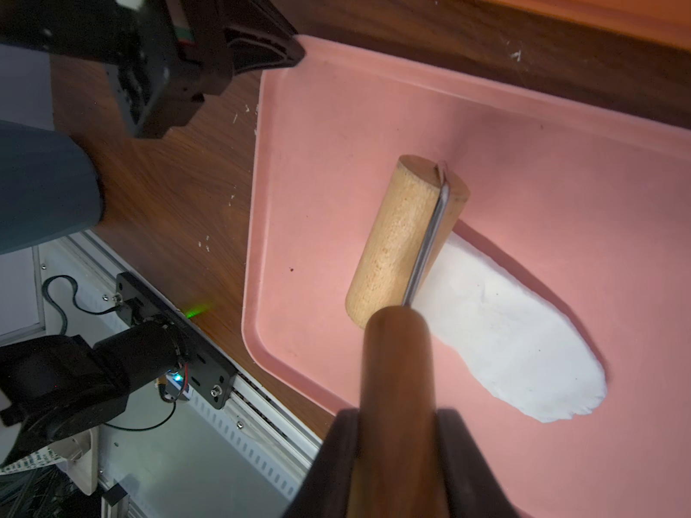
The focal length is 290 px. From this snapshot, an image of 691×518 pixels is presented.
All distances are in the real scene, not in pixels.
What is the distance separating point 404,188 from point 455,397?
0.556 ft

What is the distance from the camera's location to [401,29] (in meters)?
0.177

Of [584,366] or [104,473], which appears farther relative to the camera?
[104,473]

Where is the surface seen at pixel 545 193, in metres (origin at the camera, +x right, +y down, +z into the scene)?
(0.118, -0.036, 0.159)

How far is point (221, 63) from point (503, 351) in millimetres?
226

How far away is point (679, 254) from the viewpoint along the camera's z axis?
13.5 cm

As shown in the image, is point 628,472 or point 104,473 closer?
point 628,472

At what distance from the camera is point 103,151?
1.181ft

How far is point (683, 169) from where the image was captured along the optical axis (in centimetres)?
12.7

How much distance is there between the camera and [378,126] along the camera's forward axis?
0.196 metres

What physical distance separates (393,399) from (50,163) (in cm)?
45.8

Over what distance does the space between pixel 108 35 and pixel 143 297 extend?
0.320 metres

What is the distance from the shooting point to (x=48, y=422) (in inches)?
11.48

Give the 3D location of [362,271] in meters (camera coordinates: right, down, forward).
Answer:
(0.010, 0.006, 0.151)

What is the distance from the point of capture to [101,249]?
0.431 meters

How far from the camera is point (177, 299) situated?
1.191 ft
